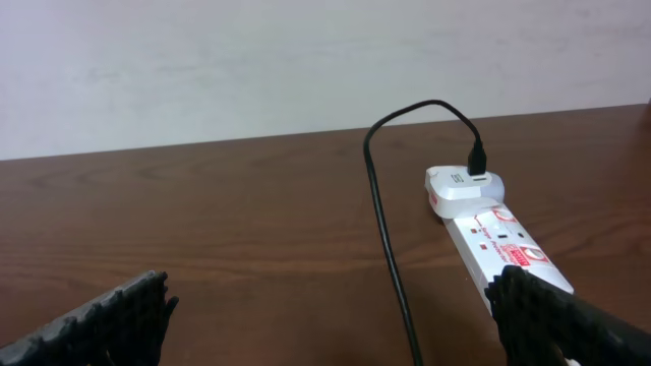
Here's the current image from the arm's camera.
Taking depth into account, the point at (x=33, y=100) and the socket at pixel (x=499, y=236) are 77.3cm apart.
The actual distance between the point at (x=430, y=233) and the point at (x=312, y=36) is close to 37.2cm.
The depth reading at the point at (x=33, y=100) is 59.3cm.
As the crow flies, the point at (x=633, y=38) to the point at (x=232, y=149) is 71.0cm.
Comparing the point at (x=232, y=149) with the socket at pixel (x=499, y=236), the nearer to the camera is the socket at pixel (x=499, y=236).
